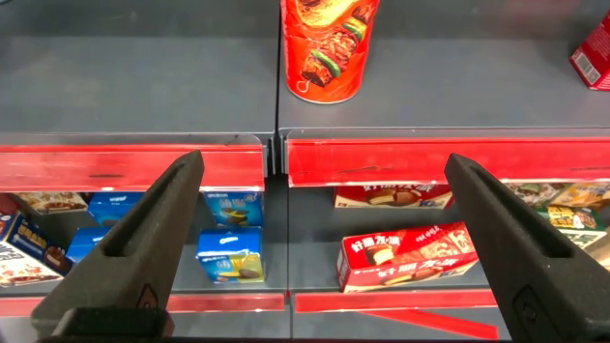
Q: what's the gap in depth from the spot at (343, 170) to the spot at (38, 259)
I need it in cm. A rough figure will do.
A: 25
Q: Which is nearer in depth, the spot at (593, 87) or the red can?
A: red can
